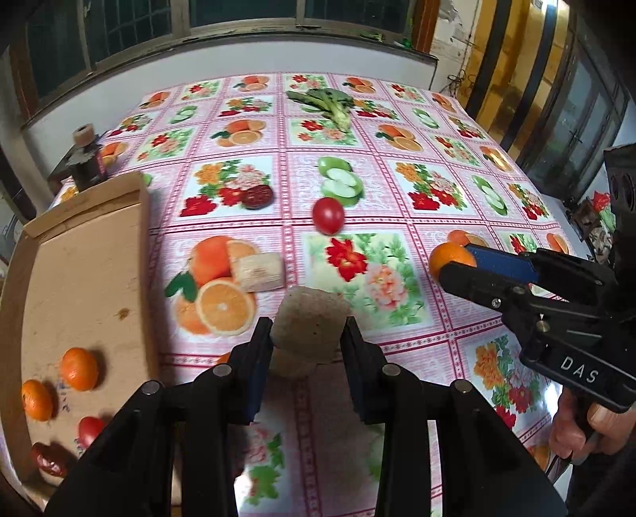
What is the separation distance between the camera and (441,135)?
0.381 metres

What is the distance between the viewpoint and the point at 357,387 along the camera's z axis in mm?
76

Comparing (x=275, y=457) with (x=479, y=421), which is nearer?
(x=479, y=421)

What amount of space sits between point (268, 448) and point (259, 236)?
16.6 cm

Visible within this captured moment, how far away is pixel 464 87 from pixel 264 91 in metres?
1.385

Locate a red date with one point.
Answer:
(50, 461)

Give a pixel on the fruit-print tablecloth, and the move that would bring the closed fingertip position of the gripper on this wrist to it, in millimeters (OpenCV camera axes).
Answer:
(398, 191), offset (106, -113, 127)

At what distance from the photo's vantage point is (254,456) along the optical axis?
11.4 cm

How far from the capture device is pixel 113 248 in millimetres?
187

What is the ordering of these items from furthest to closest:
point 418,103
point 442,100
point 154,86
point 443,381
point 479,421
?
1. point 154,86
2. point 442,100
3. point 418,103
4. point 443,381
5. point 479,421

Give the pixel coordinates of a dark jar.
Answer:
(86,159)

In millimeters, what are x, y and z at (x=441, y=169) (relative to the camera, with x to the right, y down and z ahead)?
(196, -131, 298)

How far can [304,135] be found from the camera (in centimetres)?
31.3

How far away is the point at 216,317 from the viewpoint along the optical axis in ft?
0.545

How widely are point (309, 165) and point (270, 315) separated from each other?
182 mm

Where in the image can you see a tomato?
(90, 430)

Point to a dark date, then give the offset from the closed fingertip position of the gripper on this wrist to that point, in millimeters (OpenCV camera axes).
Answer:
(257, 197), offset (-43, -92, 85)

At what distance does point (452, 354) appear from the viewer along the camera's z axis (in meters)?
0.158

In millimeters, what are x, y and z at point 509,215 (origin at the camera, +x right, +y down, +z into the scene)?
(302, -66, 264)

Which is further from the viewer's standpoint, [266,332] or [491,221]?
[491,221]

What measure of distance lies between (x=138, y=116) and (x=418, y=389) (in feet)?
2.007

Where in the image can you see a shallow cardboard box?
[88,278]

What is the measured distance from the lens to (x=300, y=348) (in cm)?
10.1
